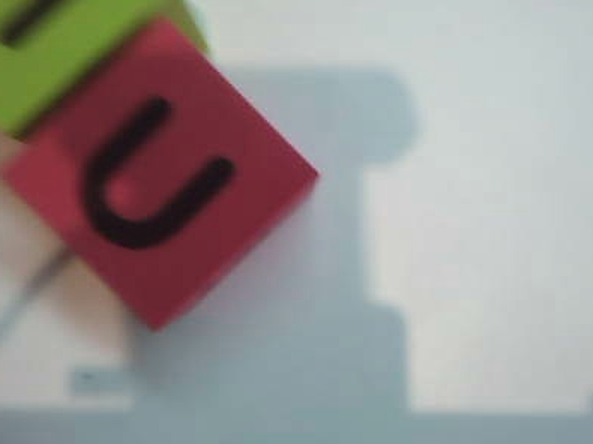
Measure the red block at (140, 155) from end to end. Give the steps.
Real size ≈ 5.3 cm
Edges: (77, 90), (239, 256)
Apparent size = √((239 − 77)² + (256 − 90)²) = 232 px
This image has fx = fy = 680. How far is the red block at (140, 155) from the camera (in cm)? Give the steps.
Distance from the camera = focal length × real size ÷ apparent size = 680 × 5.3 ÷ 232 = 15.5 cm
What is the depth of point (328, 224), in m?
0.200
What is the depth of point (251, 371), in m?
0.197
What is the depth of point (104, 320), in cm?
20.0
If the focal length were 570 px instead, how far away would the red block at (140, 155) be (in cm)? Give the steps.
Distance from the camera = focal length × real size ÷ apparent size = 570 × 5.3 ÷ 232 = 13.0 cm
